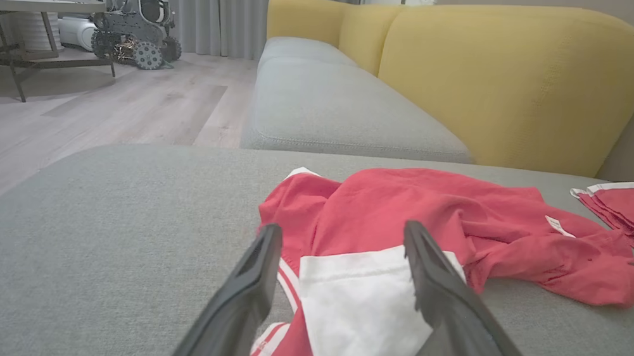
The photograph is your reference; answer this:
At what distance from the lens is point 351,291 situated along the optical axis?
19.2 cm

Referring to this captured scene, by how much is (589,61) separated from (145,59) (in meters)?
2.78

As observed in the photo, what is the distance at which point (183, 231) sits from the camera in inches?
11.58

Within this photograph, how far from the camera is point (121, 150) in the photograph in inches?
18.20

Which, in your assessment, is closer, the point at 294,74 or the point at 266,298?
the point at 266,298

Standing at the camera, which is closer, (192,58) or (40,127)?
(40,127)

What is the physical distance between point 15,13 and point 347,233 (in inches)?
133.78

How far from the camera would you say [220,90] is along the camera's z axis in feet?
7.33

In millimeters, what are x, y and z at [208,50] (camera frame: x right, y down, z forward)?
(-1155, -1362, 3519)

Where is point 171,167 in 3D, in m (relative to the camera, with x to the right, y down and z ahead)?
(-0.187, -0.013, 0.415)

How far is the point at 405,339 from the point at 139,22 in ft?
10.13

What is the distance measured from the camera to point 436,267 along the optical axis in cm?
7.9

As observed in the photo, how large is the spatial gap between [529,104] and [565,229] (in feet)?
1.49

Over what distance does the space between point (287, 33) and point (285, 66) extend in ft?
5.42

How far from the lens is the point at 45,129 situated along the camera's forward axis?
1.36 metres

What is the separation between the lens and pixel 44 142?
1.25 m

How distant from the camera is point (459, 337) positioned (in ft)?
0.20

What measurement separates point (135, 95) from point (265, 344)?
6.868 ft

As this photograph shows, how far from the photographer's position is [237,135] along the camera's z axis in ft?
5.08

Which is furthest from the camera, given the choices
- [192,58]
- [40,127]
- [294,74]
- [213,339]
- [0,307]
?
[192,58]

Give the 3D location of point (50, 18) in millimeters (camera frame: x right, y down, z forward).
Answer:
(-2111, -1268, 2610)

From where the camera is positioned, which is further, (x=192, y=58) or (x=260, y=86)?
(x=192, y=58)

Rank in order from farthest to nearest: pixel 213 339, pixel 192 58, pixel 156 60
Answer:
pixel 192 58, pixel 156 60, pixel 213 339
